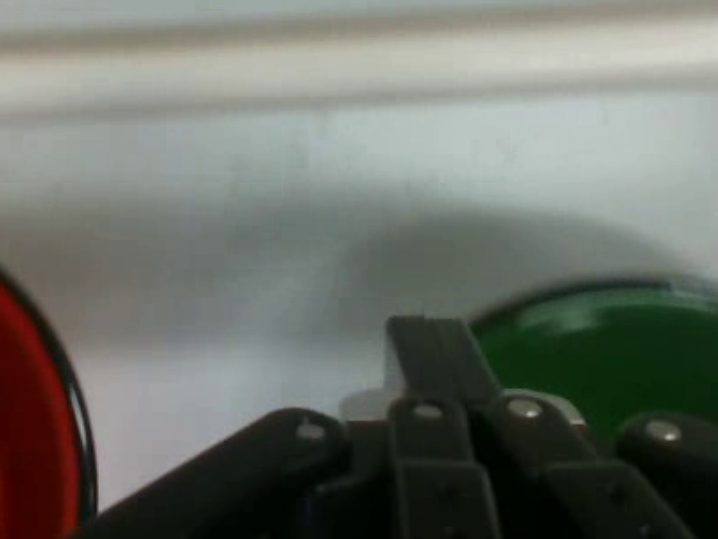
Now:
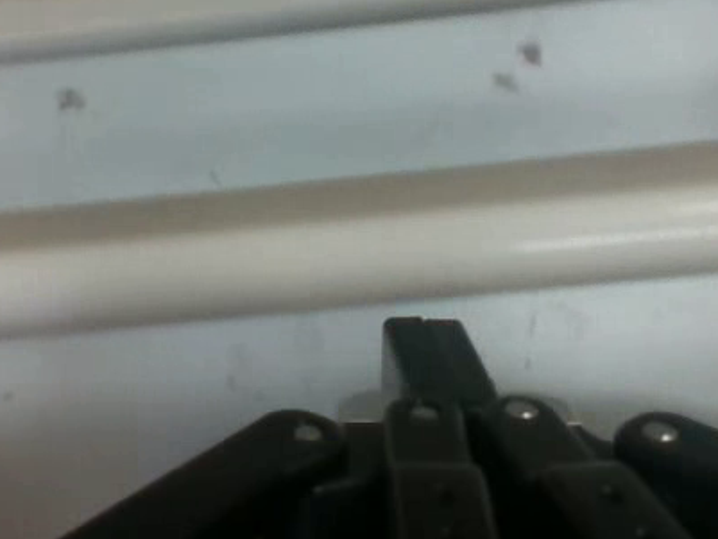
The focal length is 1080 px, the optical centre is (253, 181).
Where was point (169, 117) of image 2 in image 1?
out of view
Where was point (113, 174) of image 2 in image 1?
[144, 14]
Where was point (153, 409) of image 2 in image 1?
[169, 204]
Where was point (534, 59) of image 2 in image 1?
out of view
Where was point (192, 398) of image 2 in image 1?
[201, 198]
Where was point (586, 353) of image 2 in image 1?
[518, 177]
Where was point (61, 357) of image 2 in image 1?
[97, 160]
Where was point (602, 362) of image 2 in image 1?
[530, 185]
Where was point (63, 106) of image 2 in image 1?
out of view
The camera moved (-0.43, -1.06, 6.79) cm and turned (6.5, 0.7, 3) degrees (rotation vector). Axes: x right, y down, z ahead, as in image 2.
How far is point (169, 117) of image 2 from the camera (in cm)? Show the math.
Same point in image 1: out of view, so can't triangulate
Depth by eye: about 30.4 cm
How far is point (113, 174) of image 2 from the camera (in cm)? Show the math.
Same point in image 1: (144, 14)
Lens distortion: small
With the camera's turn undone = (144, 14) rotated by (-6.5, -0.7, -3) degrees = (127, 144)
Shift in y = 144 - 174 = -30 px
Pixels from centre = 144 - 181 = -37 px
Depth = (focal length * move down - pixels from centre * move ahead) / shift = (1080 * (-1.06) - (-37) * 6.79) / (-30) = (-1144.8 - (-251.23)) / (-30) = -893.57 / (-30) = 29.8 cm
